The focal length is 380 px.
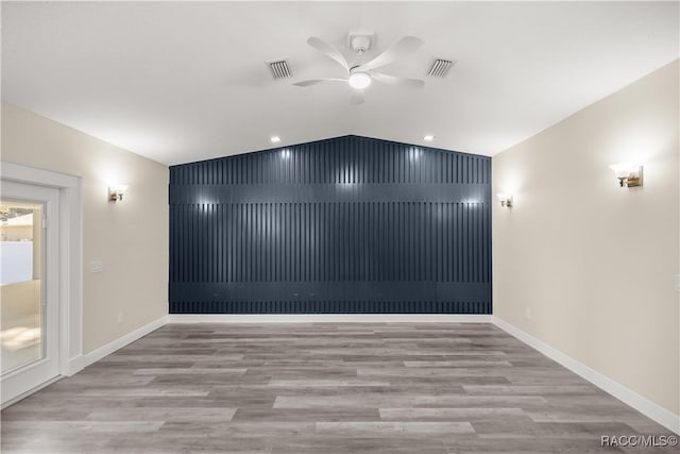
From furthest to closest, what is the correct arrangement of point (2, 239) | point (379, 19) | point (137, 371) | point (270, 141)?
point (270, 141)
point (137, 371)
point (2, 239)
point (379, 19)

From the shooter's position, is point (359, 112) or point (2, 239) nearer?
point (2, 239)

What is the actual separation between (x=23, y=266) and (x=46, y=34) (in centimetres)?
227

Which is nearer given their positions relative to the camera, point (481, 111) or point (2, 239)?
point (2, 239)

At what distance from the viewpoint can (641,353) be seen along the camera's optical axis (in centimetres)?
309

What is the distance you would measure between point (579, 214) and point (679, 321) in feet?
4.72

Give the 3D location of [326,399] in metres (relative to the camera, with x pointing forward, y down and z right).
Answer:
(3.35, 1.53, -0.12)

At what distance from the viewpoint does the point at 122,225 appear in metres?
4.98

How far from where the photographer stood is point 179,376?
389cm

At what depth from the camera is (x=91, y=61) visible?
2.79 metres

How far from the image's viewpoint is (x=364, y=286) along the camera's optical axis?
245 inches

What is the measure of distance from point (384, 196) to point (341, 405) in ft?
12.2

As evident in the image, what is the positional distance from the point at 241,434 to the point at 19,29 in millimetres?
3062

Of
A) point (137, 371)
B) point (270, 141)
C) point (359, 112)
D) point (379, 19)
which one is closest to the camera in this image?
point (379, 19)

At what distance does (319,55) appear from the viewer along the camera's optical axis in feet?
10.5

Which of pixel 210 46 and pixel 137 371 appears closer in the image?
pixel 210 46

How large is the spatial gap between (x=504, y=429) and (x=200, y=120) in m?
4.29

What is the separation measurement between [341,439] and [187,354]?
105 inches

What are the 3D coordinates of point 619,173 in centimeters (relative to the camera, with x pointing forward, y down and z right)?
(321, -45, 239)

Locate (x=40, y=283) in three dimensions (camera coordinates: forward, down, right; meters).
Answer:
(3.75, 0.56, -2.98)

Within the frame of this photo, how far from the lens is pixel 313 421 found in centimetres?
297

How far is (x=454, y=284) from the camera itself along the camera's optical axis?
6.19 m

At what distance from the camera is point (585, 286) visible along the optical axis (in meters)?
3.81
